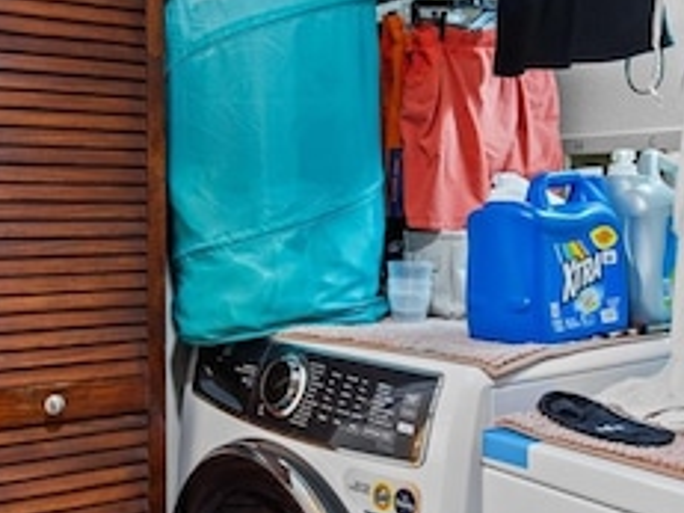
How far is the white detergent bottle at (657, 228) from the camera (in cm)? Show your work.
Opposite edges: (658, 150), (656, 329)
True size ≈ 32.9 cm
Size in pixels = √((658 − 656)² + (329 − 150)²) = 179 px
Focal length ≈ 910 px
Distance = focal length × true size ÷ size in pixels = 910 × 32.9 ÷ 179 = 167.3 cm
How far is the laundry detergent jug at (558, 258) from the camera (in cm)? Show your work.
Opposite edges: (548, 171), (547, 344)
True size ≈ 28.9 cm
Size in pixels = √((548 − 547)² + (344 − 171)²) = 173 px
Distance = focal length × true size ÷ size in pixels = 910 × 28.9 ÷ 173 = 152.0 cm
